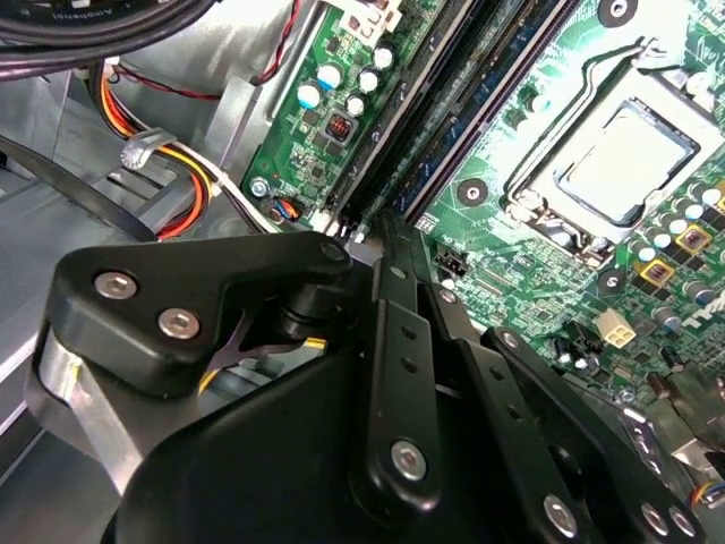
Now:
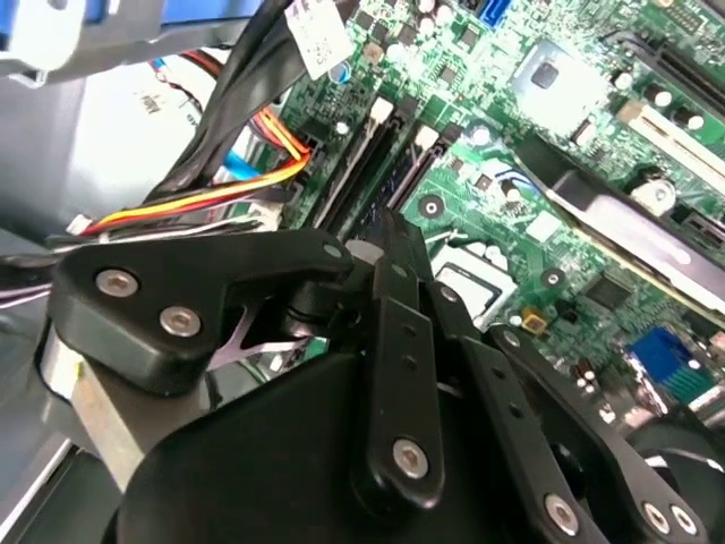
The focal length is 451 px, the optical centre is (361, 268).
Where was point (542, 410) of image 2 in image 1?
on the gripper
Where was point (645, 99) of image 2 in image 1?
out of view
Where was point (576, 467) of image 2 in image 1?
on the gripper
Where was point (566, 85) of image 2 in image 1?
out of view
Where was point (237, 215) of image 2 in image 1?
out of view
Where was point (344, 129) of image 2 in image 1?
out of view
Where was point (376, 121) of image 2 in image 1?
out of view
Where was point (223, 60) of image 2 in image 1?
out of view
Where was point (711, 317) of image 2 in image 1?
out of view
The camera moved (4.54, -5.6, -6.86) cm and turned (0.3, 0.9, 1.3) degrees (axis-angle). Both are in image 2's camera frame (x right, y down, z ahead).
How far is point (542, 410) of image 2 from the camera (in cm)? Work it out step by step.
Match in image 1: it moves with the camera, so can't triangulate
Depth ~ 10.7 cm
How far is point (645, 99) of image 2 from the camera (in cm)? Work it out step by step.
Match in image 1: out of view, so can't triangulate
Depth ~ 18.0 cm
